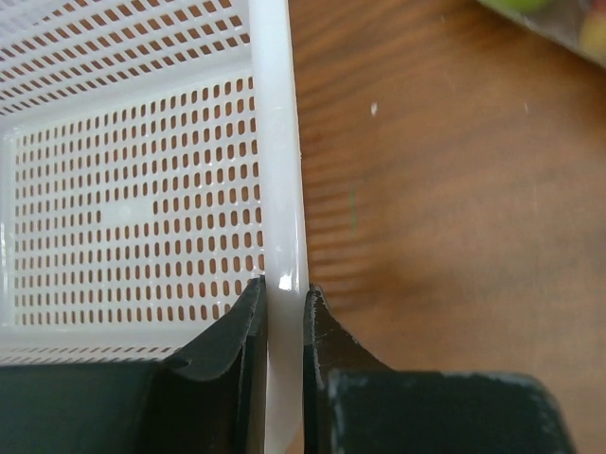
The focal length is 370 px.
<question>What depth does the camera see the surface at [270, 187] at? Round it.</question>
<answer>Roughly 0.15 m.</answer>
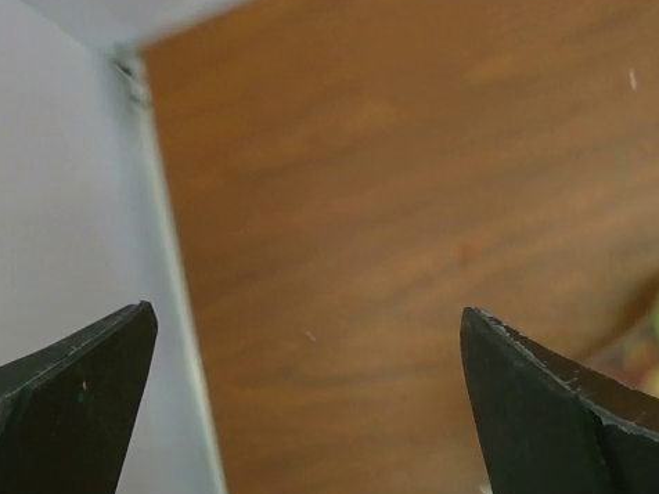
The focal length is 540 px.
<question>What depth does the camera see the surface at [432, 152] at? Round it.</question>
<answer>Roughly 0.43 m.</answer>
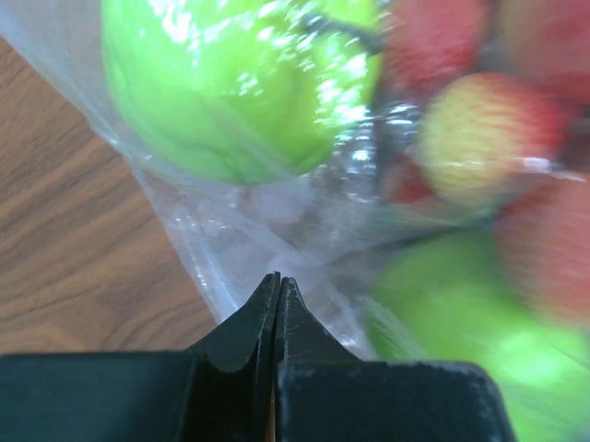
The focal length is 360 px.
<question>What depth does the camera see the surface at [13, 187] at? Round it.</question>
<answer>Roughly 0.17 m.</answer>
